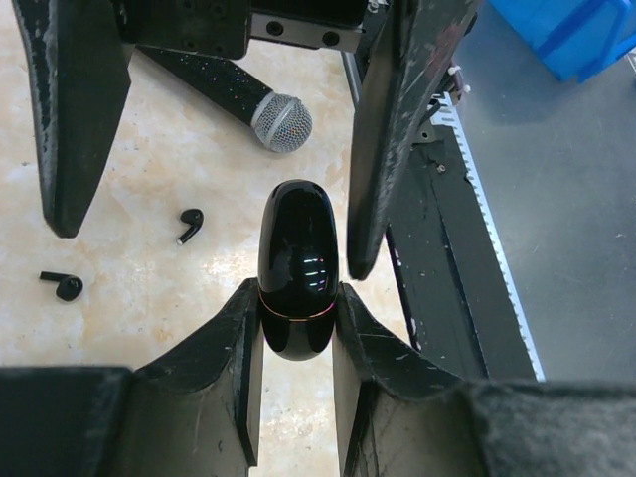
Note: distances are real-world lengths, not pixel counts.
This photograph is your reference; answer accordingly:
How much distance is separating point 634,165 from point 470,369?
415 millimetres

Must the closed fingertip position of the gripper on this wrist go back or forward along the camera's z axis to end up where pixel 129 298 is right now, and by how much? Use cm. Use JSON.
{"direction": "forward", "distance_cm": 16.3}

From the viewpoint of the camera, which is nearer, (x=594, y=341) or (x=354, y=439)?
(x=354, y=439)

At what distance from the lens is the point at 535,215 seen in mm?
492

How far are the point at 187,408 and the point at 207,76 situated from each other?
372 millimetres

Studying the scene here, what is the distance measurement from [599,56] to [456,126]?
0.23m

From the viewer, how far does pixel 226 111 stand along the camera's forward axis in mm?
388

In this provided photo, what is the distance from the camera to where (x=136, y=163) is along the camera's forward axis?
35.2 centimetres

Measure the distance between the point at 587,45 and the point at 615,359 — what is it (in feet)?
1.26

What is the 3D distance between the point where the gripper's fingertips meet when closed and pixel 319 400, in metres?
0.21

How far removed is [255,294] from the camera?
0.13 m

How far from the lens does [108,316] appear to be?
302 millimetres

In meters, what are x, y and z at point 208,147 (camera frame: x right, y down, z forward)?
(-0.099, -0.082, 0.382)

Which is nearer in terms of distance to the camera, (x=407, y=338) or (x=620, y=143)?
(x=407, y=338)

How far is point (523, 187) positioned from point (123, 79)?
0.47 meters

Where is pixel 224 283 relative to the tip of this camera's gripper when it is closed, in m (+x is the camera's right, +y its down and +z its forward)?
(-0.068, 0.017, 0.192)

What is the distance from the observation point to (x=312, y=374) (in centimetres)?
34.1

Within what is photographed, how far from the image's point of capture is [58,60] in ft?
0.31

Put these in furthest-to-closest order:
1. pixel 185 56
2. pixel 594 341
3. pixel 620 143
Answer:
pixel 620 143, pixel 594 341, pixel 185 56

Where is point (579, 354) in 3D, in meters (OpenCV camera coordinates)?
(0.261, 0.116, 0.439)

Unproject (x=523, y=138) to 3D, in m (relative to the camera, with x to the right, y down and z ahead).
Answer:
(0.251, -0.122, 0.537)

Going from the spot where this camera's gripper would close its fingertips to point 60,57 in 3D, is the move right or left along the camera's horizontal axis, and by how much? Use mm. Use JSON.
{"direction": "left", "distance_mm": 52}

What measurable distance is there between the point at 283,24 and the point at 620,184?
583 millimetres

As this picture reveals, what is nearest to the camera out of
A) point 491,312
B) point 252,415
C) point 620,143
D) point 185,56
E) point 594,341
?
point 252,415

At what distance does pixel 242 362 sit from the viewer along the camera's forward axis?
88mm

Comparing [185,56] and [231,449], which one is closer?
[231,449]

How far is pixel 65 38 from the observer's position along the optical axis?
3.82 inches
